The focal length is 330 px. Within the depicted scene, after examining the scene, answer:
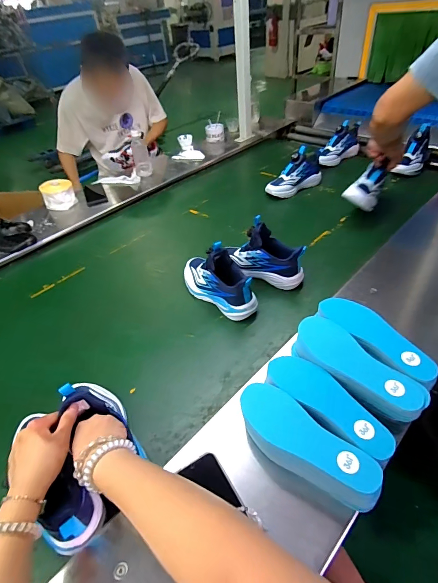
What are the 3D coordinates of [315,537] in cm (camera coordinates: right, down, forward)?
(12.1, 31.0, 41.9)

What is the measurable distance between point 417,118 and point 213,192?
81.5cm

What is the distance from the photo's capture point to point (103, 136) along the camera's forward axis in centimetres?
153.4

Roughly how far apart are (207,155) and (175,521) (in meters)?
1.46

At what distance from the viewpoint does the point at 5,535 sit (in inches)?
13.63

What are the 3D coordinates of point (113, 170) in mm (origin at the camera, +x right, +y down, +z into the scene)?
(-480, -553, 1518)

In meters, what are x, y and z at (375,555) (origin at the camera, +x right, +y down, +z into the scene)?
(0.413, 0.695, 0.875)

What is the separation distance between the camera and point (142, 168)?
124.7cm

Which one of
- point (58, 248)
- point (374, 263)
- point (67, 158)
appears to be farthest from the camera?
point (67, 158)

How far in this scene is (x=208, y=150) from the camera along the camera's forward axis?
149.2 cm

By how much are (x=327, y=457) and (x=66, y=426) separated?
0.36 metres

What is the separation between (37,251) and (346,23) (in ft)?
5.67

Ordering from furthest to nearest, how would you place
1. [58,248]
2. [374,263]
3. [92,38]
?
[92,38]
[58,248]
[374,263]

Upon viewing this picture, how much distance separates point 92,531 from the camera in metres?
0.46

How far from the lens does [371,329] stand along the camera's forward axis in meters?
0.57

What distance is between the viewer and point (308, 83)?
1955mm

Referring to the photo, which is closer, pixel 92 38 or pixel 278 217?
pixel 278 217

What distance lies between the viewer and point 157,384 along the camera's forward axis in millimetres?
661

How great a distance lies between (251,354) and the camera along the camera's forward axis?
66.5 cm

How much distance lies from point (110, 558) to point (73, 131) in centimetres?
161.2

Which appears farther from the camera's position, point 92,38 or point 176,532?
point 92,38

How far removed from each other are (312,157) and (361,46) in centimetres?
92.6
